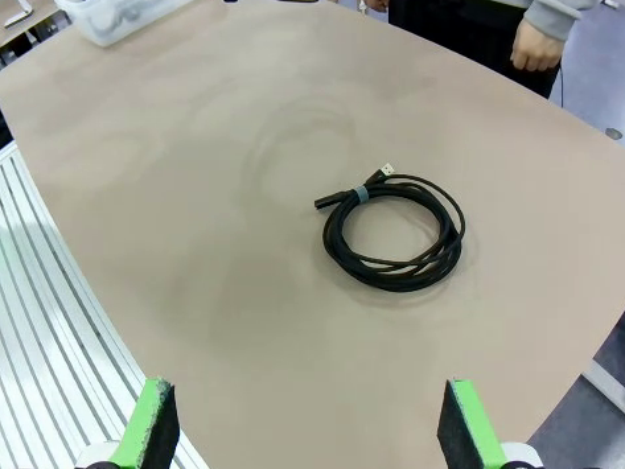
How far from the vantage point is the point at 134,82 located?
2.423ft

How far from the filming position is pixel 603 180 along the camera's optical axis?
19.33 inches

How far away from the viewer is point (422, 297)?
0.434 meters

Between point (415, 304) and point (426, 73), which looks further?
point (426, 73)

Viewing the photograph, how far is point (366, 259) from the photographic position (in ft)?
1.458

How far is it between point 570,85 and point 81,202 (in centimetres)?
219.9

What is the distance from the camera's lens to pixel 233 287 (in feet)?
1.535

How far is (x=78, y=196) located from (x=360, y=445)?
0.474 metres

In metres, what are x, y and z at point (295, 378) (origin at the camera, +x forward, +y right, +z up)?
(0.402, -0.015, -0.125)

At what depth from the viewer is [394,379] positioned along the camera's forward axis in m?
0.390

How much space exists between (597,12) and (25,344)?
3307 mm

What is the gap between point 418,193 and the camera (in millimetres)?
491

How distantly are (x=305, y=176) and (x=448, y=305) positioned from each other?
22.3cm

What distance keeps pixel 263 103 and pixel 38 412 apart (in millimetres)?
538

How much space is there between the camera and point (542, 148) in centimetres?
53.0

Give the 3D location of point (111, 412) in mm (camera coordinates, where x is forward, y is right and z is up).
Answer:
(552, -261, -229)

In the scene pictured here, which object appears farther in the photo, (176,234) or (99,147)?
(99,147)

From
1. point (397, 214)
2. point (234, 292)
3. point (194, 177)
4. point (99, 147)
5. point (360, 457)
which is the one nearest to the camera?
point (360, 457)

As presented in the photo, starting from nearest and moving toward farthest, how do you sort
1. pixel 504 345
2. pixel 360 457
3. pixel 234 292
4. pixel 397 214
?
pixel 360 457 → pixel 504 345 → pixel 234 292 → pixel 397 214

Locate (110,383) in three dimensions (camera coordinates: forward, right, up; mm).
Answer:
(579, -271, -198)

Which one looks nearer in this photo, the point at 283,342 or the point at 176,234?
the point at 283,342

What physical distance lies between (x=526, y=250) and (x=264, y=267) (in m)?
0.265

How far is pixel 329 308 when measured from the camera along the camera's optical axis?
1.443 feet
